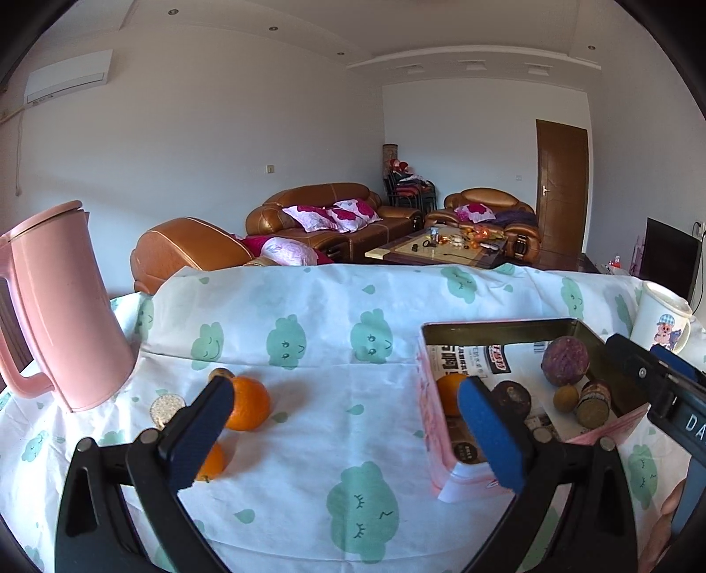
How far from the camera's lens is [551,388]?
0.193m

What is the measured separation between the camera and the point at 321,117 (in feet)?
9.396

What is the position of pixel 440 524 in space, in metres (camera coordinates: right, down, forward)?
(0.056, 0.133, 0.112)

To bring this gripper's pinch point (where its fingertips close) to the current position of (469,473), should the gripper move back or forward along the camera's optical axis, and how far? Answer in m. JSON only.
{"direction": "back", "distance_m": 0.023}

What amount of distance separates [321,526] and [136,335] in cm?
32.6

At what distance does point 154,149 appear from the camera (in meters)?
1.503

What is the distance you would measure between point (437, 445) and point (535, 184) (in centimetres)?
445.4

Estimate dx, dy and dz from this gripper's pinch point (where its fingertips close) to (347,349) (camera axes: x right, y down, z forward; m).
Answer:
(0.002, 0.015, 0.148)

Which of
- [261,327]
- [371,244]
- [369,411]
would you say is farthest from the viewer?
[371,244]

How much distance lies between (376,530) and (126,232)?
2.322 meters

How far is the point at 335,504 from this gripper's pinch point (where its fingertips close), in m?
0.091

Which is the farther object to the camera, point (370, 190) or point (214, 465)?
point (370, 190)

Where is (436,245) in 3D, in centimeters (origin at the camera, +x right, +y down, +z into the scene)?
(64.5, -39.9, 180.7)

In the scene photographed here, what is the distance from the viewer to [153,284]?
1291mm

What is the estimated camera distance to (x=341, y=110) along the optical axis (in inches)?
121.93

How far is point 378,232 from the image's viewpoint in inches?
102.17

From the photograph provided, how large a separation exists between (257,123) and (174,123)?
3.035 ft

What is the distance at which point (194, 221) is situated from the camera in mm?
1135

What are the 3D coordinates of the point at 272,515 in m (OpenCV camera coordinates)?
(-0.045, 0.132, 0.123)

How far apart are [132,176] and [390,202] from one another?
11.712 ft

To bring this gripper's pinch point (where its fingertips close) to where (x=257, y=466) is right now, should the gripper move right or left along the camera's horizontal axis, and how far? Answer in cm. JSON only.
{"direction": "left", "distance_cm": 6.1}

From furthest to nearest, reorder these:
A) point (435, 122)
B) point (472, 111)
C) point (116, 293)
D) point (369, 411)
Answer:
point (435, 122) > point (472, 111) > point (116, 293) > point (369, 411)

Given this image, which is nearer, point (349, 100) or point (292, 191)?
point (292, 191)

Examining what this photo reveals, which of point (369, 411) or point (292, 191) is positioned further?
point (292, 191)

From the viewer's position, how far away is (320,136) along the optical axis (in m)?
2.945

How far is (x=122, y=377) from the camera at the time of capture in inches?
8.89

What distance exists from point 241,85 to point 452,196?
3164 mm
